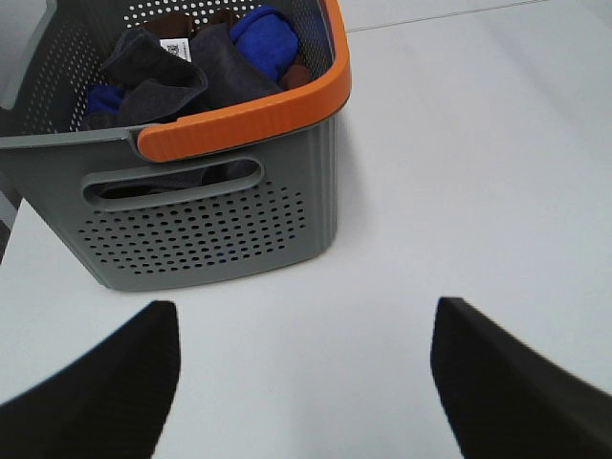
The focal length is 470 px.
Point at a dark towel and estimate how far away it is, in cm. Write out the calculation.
Position in the image: (175, 24)
Edges: (142, 25), (193, 25)
Size in pixels = 193 - 142 = 51 px
Real size ~ 6.0 cm
Distance = focal length * real size / size in pixels = 470 * 6.0 / 51 = 55.3 cm
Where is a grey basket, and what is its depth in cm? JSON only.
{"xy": [264, 220], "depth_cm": 37.1}
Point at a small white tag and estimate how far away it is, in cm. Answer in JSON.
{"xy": [177, 47], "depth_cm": 44.1}
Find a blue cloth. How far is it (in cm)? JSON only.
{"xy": [264, 37], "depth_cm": 53.3}
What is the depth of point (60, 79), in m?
0.465
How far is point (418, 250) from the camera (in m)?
0.438
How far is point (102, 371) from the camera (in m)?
0.084
